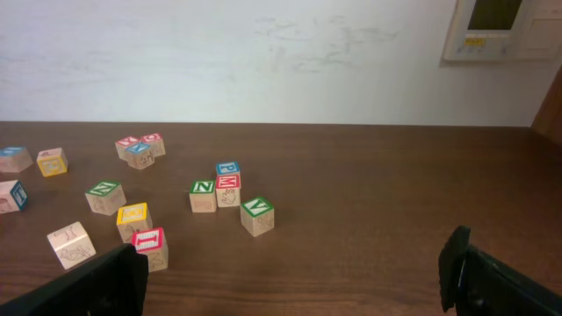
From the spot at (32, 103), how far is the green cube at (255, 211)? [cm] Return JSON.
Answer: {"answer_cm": 59.8}
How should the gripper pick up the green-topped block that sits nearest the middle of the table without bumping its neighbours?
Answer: Line the jaws up with two opposite sides of the block, squeeze gently, and lift it straight up.
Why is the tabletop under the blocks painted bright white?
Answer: The tabletop isn't white; it is dark brown.
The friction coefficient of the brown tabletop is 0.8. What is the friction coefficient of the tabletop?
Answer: The tabletop's friction coefficient is 0.8.
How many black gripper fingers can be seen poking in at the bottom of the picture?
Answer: Two black gripper fingers are visible, one on each side.
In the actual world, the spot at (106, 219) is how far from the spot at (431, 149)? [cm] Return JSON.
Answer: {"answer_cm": 54.5}
